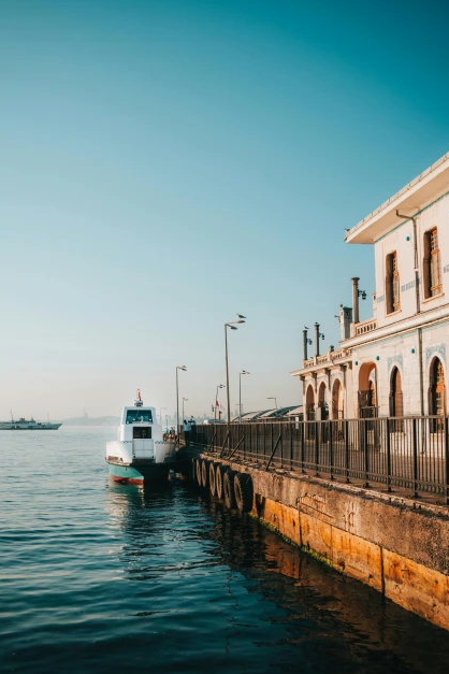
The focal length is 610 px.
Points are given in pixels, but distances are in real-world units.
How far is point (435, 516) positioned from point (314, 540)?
4.80 m

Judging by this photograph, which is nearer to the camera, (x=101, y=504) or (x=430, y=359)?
(x=430, y=359)

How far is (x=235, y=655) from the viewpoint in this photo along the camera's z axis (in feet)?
24.7

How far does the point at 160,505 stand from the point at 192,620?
1443cm

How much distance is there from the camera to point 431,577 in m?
8.11

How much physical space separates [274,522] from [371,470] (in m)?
5.19

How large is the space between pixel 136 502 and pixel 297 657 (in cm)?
1721

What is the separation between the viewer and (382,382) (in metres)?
21.4

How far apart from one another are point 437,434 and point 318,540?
143 inches

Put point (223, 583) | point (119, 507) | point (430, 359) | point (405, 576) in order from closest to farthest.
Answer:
1. point (405, 576)
2. point (223, 583)
3. point (430, 359)
4. point (119, 507)

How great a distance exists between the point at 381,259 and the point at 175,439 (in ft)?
91.3

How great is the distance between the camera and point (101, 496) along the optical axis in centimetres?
2650

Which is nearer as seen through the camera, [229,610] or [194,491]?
[229,610]

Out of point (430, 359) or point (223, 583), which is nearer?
point (223, 583)

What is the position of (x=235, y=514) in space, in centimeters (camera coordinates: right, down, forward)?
(36, 572, 1946)

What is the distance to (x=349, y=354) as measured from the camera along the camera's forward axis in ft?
106

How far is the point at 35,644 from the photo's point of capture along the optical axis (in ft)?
25.6

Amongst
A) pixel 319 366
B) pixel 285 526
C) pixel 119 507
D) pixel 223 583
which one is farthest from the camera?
pixel 319 366

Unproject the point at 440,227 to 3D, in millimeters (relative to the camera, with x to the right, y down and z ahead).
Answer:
(6258, -3153, 17973)

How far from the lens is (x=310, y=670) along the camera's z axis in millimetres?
7032

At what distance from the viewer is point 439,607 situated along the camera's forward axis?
7.88m

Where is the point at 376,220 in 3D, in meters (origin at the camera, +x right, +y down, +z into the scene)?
(5.08, -3.87, 20.76)

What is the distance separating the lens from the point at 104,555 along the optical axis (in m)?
13.8
